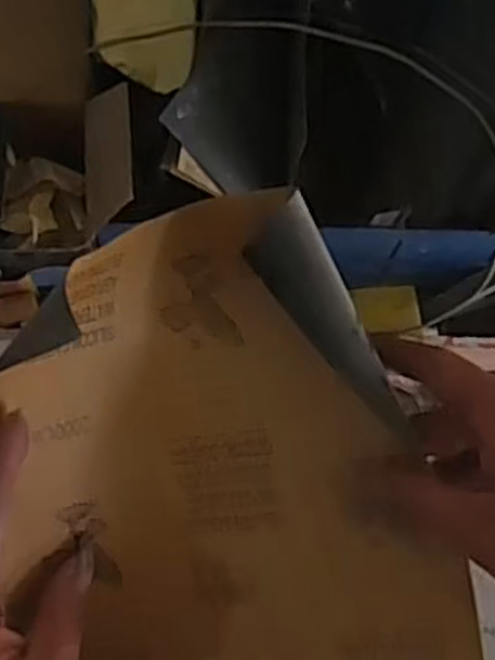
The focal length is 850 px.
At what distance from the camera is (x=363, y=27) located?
2.217 ft

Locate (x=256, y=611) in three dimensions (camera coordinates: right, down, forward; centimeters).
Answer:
(0.4, 13.4, 40.0)

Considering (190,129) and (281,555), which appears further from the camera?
(190,129)

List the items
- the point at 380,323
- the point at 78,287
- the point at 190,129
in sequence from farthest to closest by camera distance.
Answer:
the point at 380,323 > the point at 190,129 > the point at 78,287

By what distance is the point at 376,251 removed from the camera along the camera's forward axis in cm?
74.4

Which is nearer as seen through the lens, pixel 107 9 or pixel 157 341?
pixel 157 341

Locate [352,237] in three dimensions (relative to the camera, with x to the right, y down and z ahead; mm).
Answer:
(89, -78, 741)

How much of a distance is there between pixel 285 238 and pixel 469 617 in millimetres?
188

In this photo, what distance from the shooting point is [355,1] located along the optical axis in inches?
26.84

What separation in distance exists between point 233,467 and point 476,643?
0.135 metres

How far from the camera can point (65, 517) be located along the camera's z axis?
377 millimetres

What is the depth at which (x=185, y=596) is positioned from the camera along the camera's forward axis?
0.401m

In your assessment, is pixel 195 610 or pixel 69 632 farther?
pixel 195 610

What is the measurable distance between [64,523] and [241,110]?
0.390 meters

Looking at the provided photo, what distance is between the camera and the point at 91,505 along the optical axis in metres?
0.384

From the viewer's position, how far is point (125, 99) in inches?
27.12

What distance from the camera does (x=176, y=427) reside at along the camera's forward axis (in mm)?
393

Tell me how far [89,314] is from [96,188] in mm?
372

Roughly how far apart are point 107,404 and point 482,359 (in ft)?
1.472

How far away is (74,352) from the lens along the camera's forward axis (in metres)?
0.362

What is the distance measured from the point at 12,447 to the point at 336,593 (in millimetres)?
171

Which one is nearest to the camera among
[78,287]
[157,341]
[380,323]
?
[78,287]

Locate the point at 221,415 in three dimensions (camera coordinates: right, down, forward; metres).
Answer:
(-0.012, 0.040, 0.396)
